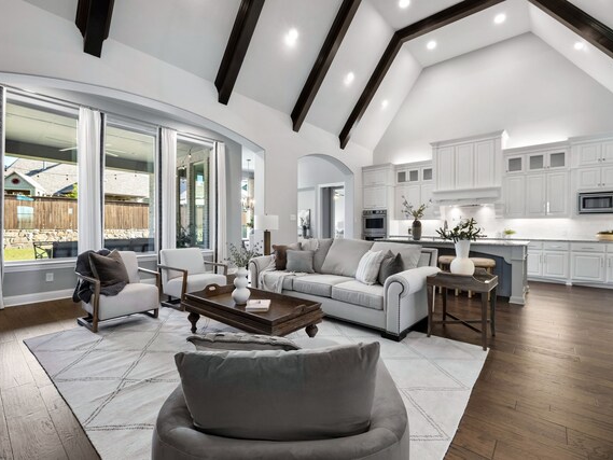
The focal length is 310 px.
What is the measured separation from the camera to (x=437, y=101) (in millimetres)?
7703

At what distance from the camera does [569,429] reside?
5.78ft

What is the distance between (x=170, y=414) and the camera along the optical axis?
94 cm

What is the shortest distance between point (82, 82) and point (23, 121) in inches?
71.8

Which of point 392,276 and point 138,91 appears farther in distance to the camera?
point 138,91

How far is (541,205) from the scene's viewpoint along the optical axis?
596 cm

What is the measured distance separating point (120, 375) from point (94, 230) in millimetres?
3367

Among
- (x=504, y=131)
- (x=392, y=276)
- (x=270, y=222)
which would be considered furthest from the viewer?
(x=504, y=131)

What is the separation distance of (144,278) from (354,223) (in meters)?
5.00

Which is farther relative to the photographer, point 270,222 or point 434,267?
point 270,222

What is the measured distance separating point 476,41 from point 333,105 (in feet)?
11.7

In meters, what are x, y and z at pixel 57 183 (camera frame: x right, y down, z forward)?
(-3.92, -0.73, 4.95)

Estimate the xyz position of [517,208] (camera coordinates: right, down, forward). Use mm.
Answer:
(4376, -446, 6224)

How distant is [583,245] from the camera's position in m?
5.45

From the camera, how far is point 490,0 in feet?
17.0

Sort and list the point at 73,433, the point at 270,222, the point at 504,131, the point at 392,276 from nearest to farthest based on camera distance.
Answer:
the point at 73,433
the point at 392,276
the point at 270,222
the point at 504,131

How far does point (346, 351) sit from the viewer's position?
0.85 m

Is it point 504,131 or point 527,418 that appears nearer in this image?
point 527,418

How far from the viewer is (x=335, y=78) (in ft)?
19.9

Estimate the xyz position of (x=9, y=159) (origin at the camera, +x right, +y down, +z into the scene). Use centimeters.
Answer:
(-420, -99, 446)

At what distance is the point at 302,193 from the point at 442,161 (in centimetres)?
454

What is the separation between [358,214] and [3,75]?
6.84 m

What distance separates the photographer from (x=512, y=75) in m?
6.66
